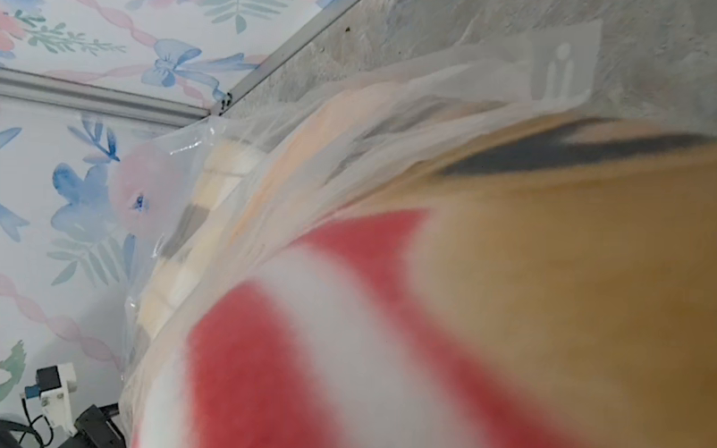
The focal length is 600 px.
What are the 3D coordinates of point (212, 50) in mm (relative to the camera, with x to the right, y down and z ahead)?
(-198, -212, 780)

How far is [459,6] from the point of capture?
0.517 meters

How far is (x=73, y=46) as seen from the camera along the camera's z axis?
0.758 meters

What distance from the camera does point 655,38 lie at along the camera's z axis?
383 millimetres

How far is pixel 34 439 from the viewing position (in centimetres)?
67.5

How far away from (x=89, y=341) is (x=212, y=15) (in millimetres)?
460

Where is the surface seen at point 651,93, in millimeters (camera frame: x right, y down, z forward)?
(166, -70, 380)

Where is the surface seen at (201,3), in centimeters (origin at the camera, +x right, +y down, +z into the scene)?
(-18.4, -23.4, 67.8)

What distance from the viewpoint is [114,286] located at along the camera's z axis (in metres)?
0.863

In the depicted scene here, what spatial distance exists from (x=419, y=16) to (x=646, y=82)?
0.230 meters

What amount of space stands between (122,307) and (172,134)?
0.914 feet

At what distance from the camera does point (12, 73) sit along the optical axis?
799 mm

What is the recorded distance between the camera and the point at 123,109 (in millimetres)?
902

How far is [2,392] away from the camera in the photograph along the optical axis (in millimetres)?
741

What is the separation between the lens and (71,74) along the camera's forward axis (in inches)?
32.47
